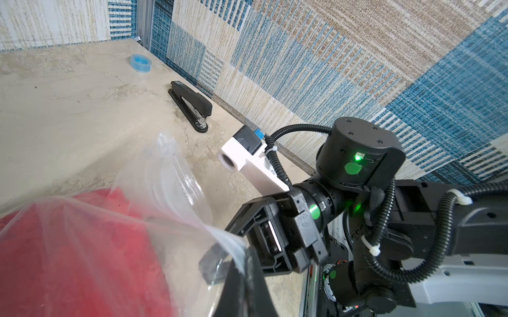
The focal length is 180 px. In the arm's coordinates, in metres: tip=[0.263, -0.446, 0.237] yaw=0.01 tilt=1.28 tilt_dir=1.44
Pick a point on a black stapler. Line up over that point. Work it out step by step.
Black stapler: at (193, 103)
Going straight down, the gripper lands at: (176, 306)
Error right in the image ≈ -0.064 m, after correcting for the viewing angle (in raw pixels, the point is right of the landing spot)
Error up in the image ≈ 0.361 m
Image right, in the arm's axes = (cos(yaw), sin(yaw)) = (cos(0.01), sin(0.01)) = (1.000, 0.010)
Image up, in the arm's axes = (-sin(yaw), cos(yaw)) = (-0.010, 1.000)
Move = error right * image right + error up * image up = -0.064 * (1.000, 0.010) + 0.361 * (-0.010, 1.000) = (-0.068, 0.360) m
Goal = tip + move = (0.263, -0.446) + (-0.068, 0.360) = (0.195, -0.086) m
Distance to move = sqrt((-0.068)^2 + 0.360^2) = 0.366 m
Lined up already (within 0.02 m)? 0.366 >= 0.02, so no
